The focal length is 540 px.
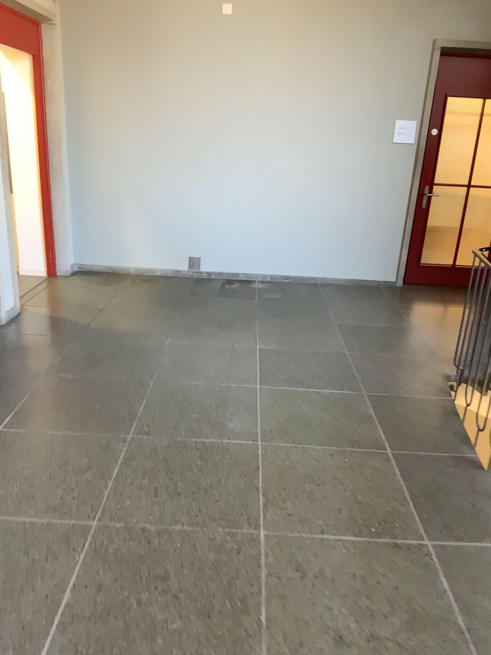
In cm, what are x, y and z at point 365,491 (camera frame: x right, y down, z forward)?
(56, 80, 254)

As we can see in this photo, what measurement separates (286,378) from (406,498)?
1.31 metres

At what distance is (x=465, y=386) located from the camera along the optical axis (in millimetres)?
3387

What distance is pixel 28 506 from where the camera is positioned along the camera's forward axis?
89.8 inches

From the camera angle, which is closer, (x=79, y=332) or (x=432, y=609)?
(x=432, y=609)

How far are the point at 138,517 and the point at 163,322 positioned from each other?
240cm

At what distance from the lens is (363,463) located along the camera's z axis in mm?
2752

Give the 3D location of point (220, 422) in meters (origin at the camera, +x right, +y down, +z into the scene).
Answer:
(-0.14, 0.57, 3.05)

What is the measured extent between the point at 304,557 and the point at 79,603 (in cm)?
84

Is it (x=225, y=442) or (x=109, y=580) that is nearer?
(x=109, y=580)

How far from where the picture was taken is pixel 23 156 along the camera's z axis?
4645 millimetres

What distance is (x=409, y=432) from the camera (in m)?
3.06

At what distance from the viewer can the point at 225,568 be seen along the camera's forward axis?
204 centimetres

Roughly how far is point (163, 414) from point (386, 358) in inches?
71.6

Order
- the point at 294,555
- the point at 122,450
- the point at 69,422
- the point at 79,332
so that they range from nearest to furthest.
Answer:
the point at 294,555 → the point at 122,450 → the point at 69,422 → the point at 79,332

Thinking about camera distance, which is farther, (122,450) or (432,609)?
(122,450)

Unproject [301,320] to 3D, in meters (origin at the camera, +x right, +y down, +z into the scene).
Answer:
(0.50, 0.00, 4.76)

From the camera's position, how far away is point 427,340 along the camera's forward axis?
4.47 m

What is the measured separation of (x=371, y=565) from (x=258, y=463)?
2.52ft

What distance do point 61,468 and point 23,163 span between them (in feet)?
10.2

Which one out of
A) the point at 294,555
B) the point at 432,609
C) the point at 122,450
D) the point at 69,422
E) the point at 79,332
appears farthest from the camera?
the point at 79,332

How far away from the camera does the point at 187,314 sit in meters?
4.73

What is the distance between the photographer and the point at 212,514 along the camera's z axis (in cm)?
232
